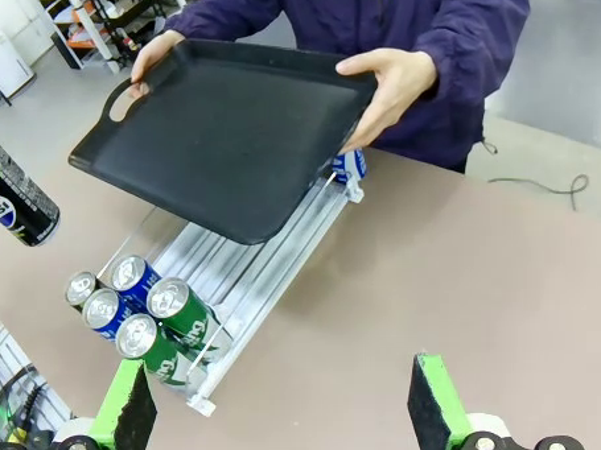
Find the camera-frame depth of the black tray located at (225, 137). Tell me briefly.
Depth: 590 millimetres.

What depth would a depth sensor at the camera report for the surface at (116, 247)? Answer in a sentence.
The surface at (116, 247) sits about 880 millimetres away.

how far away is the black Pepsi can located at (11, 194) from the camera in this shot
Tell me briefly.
About 414 millimetres from the camera.

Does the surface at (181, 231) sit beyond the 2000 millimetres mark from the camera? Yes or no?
no

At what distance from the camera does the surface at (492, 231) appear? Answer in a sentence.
Its depth is about 589 millimetres.

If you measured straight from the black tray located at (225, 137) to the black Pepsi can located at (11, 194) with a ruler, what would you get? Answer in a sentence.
It comes to 270 millimetres.

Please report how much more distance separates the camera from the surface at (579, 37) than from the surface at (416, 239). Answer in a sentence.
The gap is 1301 millimetres.

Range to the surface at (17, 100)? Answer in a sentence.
I'd estimate 3291 millimetres.

